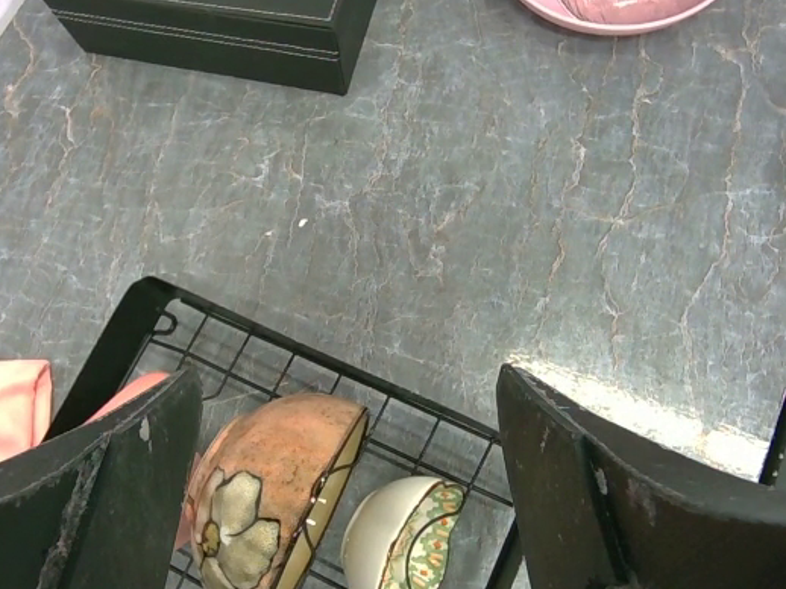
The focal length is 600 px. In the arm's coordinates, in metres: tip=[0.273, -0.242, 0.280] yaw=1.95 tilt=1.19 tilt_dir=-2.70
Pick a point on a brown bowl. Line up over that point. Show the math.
Brown bowl: at (260, 507)
Going straight down, the gripper lands at: (416, 452)
Gap right in the picture ≈ -0.063 m
Gap up in the picture ≈ -0.032 m
Picture right, in the arm's axes = (cos(yaw), sin(yaw)) = (cos(1.95), sin(1.95)) = (-0.370, 0.929)
Picture up, in the arm's axes = (-sin(yaw), cos(yaw)) = (-0.929, -0.370)
Move = gap right · picture right + gap up · picture up = -0.063 · (-0.370, 0.929) + (-0.032) · (-0.929, -0.370) = (0.053, -0.047) m
New position = tip + move = (0.273, -0.242) + (0.053, -0.047) = (0.326, -0.289) m
Distance to move = √(0.053² + (-0.047)²) = 0.071 m
Lined up already (within 0.02 m)? 0.071 ≥ 0.02, so no
